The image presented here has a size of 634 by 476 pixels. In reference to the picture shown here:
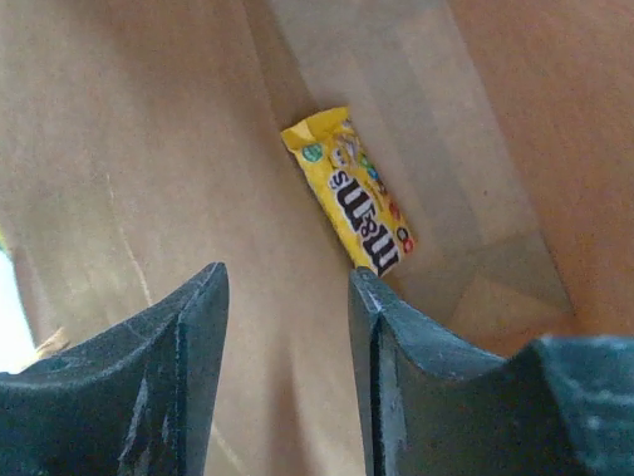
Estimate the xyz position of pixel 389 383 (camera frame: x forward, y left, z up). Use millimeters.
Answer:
(75, -11, -22)

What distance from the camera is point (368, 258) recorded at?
0.338 meters

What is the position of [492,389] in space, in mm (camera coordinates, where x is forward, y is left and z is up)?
(42, -15, -13)

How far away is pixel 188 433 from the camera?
0.326ft

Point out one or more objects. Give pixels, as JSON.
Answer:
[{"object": "small yellow candy pack", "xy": [359, 200]}]

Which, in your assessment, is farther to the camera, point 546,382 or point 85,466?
point 85,466

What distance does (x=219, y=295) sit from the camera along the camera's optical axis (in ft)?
0.435

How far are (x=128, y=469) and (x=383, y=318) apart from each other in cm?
5.2

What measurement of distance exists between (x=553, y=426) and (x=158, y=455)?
0.220 ft

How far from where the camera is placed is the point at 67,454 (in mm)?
55

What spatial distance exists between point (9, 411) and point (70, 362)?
0.034m

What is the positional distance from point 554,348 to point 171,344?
0.234 feet

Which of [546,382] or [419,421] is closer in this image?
[546,382]

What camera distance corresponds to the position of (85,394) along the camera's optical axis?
0.181 ft

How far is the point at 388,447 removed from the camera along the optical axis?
3.02 inches

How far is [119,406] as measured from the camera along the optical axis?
0.065m

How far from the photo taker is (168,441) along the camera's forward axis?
0.284 feet
